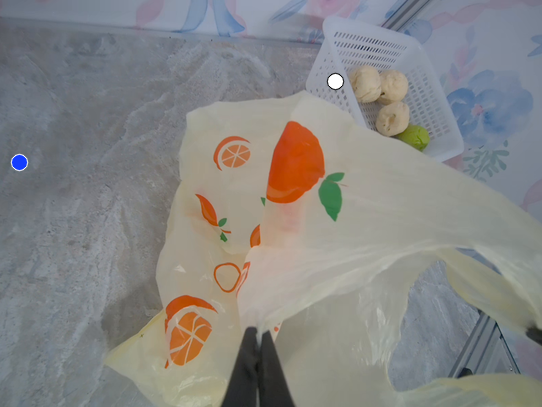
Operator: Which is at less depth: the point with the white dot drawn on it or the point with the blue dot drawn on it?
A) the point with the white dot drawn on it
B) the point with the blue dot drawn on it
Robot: B)
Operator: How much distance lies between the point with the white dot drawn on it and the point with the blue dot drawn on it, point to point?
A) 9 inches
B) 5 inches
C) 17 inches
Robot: C)
